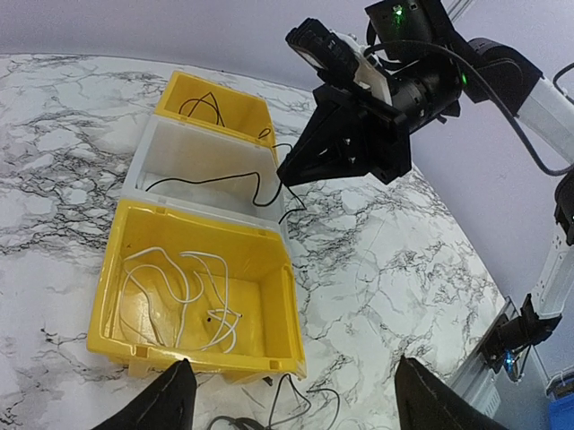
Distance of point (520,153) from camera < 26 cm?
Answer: no
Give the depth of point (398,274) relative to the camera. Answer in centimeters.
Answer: Somewhere near 45.8 cm.
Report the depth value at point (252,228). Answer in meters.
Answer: 0.257 m.
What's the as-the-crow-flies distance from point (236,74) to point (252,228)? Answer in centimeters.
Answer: Around 49.4 cm, point to point.
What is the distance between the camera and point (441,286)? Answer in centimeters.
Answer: Looks like 50.4 cm.
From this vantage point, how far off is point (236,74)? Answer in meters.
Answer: Its depth is about 0.612 m.
